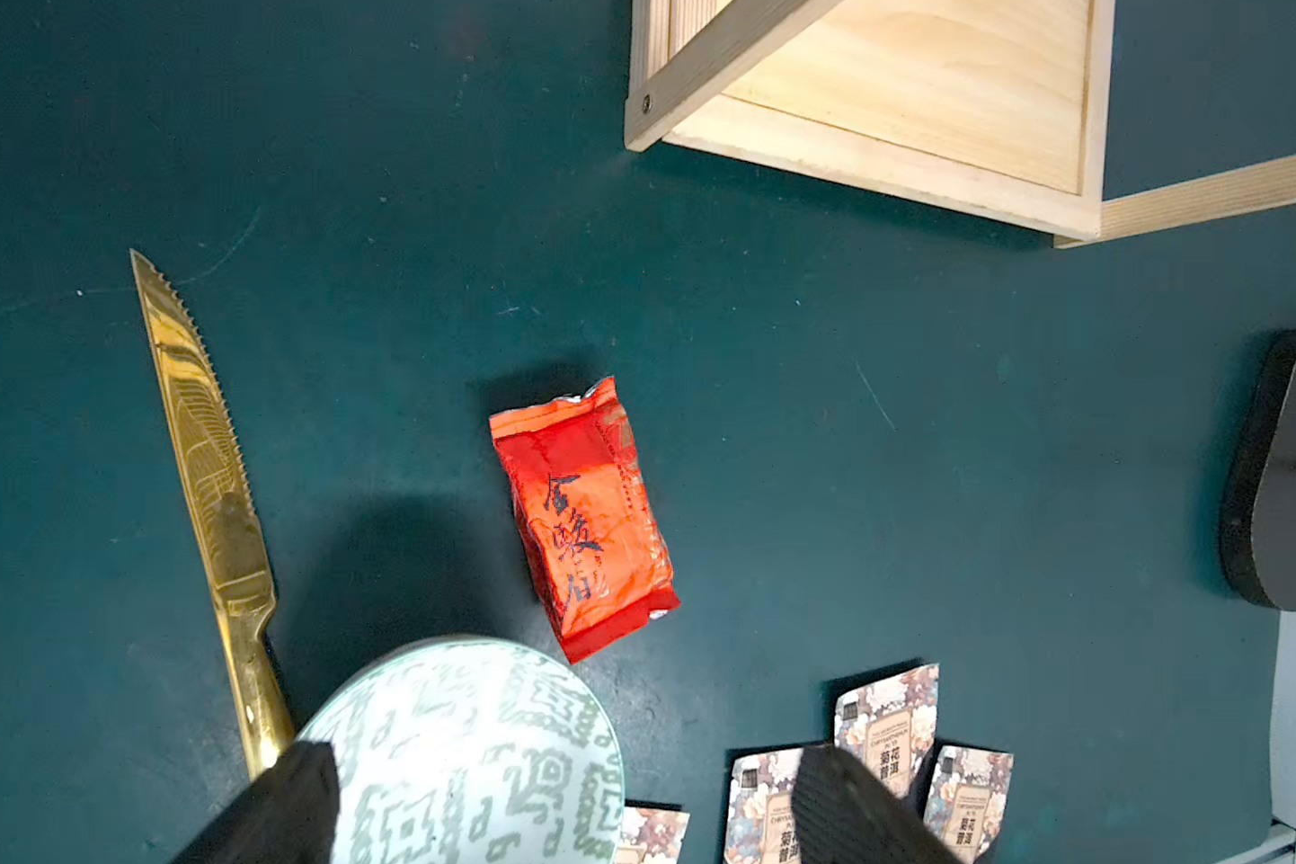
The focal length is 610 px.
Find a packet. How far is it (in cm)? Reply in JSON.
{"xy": [563, 443], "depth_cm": 23.4}
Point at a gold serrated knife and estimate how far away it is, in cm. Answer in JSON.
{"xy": [203, 440], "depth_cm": 20.5}
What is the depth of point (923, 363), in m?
0.334
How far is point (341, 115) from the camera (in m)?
0.217
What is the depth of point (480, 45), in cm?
23.4
